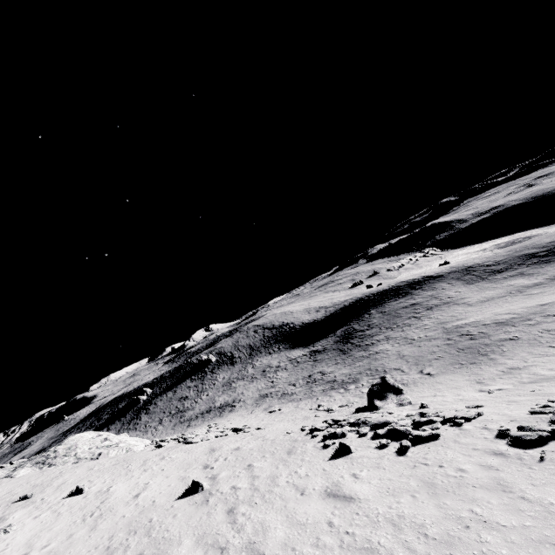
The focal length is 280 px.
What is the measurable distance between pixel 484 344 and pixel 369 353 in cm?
1774

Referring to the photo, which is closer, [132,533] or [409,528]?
[409,528]

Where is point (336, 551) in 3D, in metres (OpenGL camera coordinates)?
(1.50, -6.96, -7.09)

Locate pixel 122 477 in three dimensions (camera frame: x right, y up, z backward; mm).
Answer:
(-8964, -11649, -16175)

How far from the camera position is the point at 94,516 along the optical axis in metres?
11.9

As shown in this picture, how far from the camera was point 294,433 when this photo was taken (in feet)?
62.2

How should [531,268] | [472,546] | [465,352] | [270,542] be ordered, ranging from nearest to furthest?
[472,546] → [270,542] → [465,352] → [531,268]

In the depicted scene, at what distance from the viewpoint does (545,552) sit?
18.7ft

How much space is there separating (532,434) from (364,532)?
715cm

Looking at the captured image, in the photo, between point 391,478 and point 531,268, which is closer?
point 391,478

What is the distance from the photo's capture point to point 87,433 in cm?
2723

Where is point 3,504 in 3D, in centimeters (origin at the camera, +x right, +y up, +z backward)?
(-1512, -1258, -1540)

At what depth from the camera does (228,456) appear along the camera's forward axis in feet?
52.1

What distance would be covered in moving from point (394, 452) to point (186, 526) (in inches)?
330

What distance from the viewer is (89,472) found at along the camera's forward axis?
60.1 feet

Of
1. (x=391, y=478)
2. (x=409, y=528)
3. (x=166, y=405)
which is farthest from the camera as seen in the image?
(x=166, y=405)

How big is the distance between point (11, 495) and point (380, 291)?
251ft

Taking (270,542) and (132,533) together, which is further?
(132,533)

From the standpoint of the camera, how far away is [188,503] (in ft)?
36.9

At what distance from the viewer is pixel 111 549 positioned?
30.7 ft

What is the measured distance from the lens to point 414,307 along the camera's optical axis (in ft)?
181

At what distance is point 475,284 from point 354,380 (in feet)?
120

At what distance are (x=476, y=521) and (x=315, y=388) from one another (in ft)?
118
